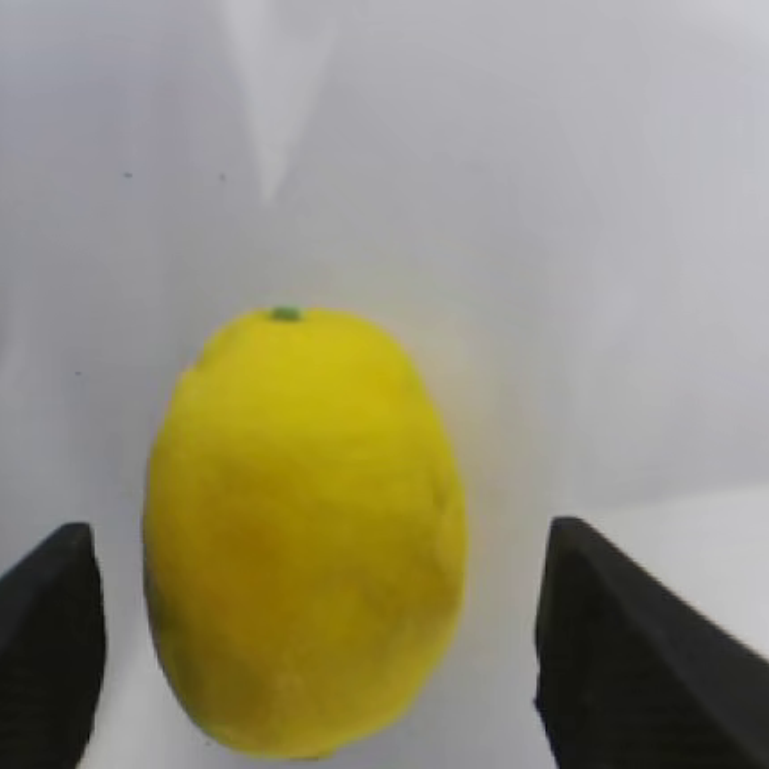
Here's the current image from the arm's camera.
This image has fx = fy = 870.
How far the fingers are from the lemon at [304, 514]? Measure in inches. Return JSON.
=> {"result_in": 0.5}
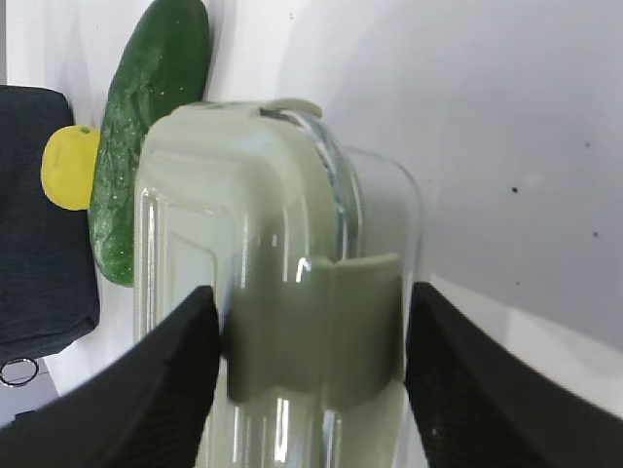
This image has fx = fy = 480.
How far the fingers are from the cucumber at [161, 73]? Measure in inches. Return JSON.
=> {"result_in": 6.6}
